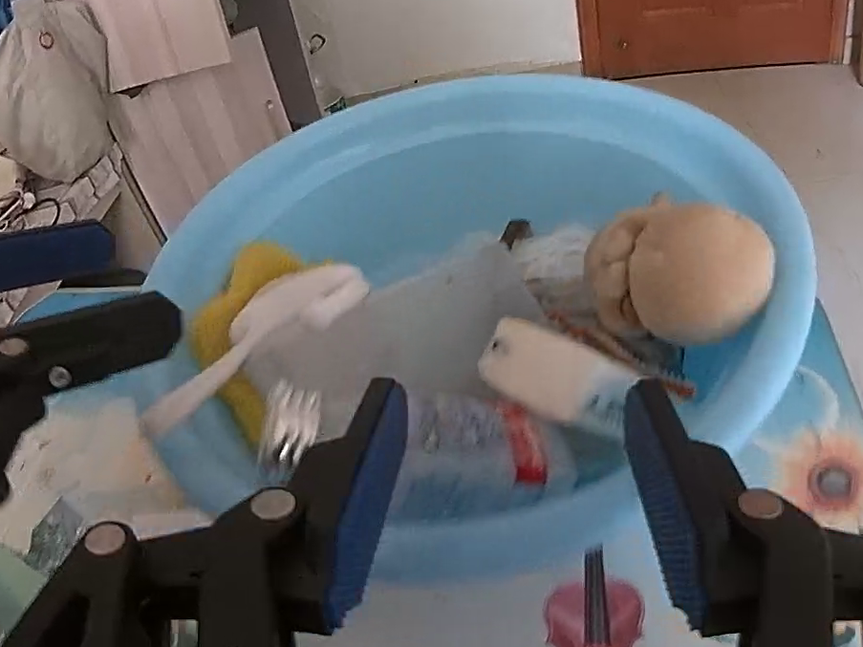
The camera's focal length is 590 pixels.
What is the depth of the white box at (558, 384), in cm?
16.9
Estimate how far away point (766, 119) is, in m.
1.41
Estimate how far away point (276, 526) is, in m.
0.07
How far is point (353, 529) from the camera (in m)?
0.08
